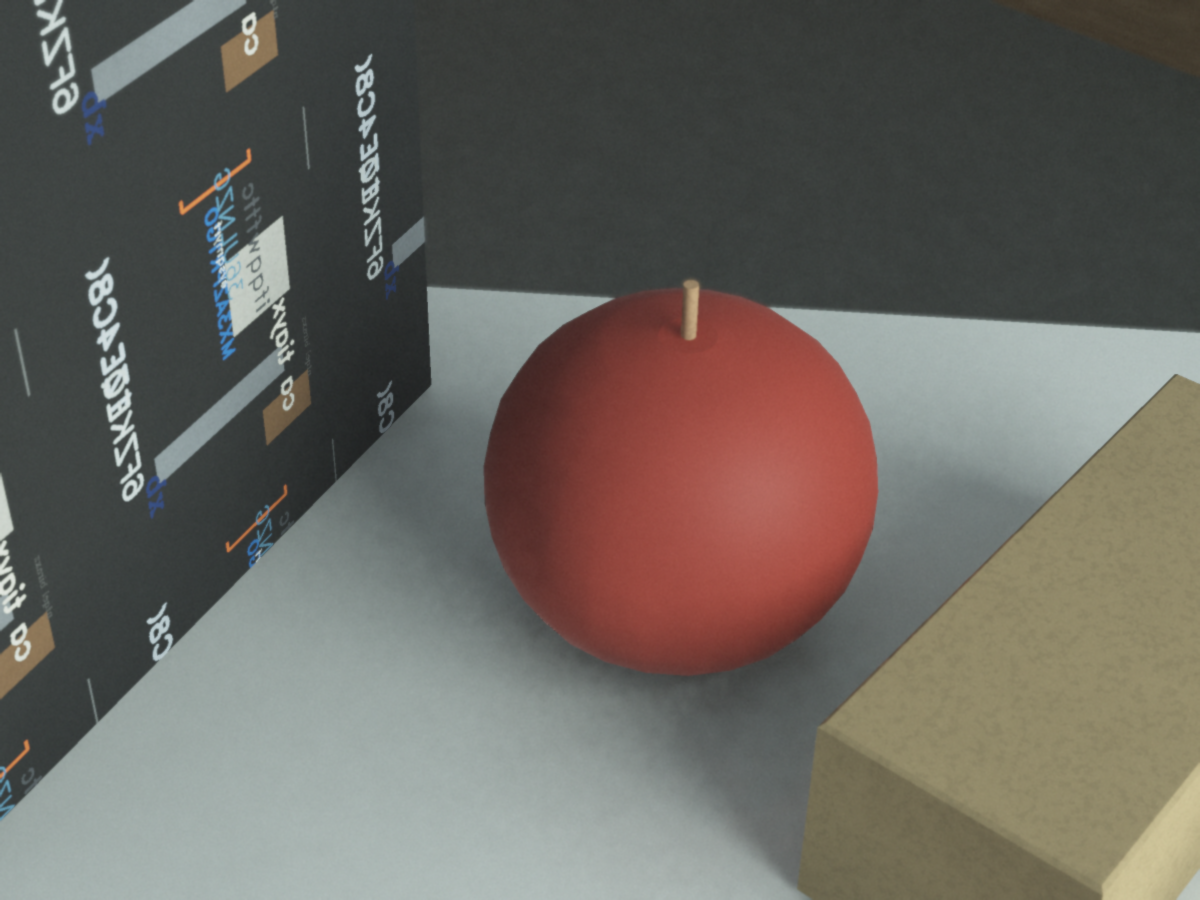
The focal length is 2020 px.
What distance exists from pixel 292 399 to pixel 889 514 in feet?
0.383

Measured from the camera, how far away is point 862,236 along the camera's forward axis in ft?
10.470

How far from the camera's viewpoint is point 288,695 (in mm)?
352

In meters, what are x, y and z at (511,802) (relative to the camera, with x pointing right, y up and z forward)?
(-0.015, -0.059, 0.334)

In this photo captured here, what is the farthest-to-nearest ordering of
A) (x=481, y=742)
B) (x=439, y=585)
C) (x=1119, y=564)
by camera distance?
(x=439, y=585)
(x=481, y=742)
(x=1119, y=564)

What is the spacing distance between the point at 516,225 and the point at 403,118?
9.324 ft

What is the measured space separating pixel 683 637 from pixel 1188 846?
0.084m

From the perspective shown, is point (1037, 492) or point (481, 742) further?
point (1037, 492)

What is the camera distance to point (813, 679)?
0.357 m

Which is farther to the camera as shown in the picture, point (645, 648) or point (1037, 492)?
point (1037, 492)

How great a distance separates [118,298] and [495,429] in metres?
0.067

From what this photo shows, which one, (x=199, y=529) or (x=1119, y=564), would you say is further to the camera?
(x=199, y=529)

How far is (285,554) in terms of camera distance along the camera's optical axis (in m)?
0.380

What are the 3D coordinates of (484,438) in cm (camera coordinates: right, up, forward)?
(-2.3, 0.2, 40.7)

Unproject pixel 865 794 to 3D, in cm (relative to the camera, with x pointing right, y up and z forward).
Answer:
(3.9, -5.1, 29.7)

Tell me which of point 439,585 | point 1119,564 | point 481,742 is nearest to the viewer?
point 1119,564

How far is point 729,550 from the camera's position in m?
0.318

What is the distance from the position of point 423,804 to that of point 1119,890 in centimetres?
11.5

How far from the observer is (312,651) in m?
0.360

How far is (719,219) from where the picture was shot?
3.222 meters

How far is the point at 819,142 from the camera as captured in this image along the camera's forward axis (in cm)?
340.9

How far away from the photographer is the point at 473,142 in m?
3.389

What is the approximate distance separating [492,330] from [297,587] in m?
0.087
